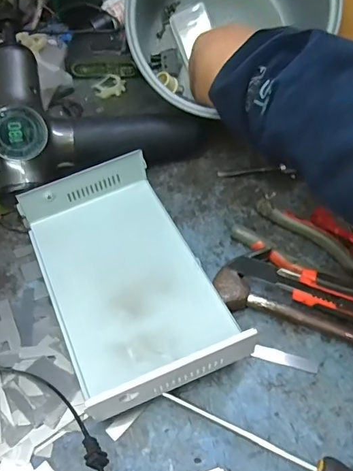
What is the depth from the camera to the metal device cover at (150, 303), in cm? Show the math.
Edge pixels: (85, 169), (171, 391)
True size across the line of sight ≈ 21.6 cm
Size in the image = √((171 − 85)² + (391 − 169)²) = 238 px
Focal length ≈ 460 px
Distance = focal length × true size / size in the image = 460 × 21.6 / 238 = 41.7 cm
